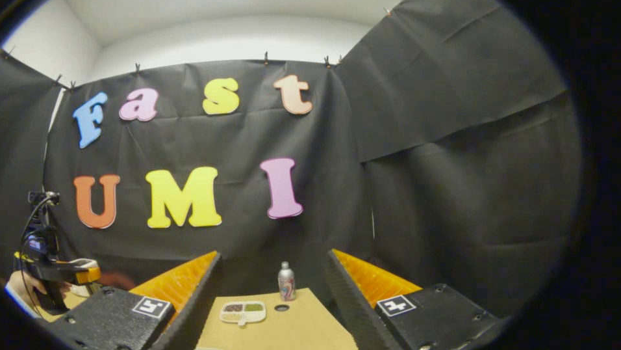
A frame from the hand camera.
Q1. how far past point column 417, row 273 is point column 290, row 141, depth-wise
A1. Around 13 inches deeper.

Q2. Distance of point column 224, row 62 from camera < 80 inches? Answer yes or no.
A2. yes

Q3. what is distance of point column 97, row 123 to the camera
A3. 24 inches, roughly.

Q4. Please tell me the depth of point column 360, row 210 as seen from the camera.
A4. Estimated at 40 inches.

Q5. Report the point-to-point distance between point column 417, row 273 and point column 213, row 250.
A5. Roughly 34 inches.

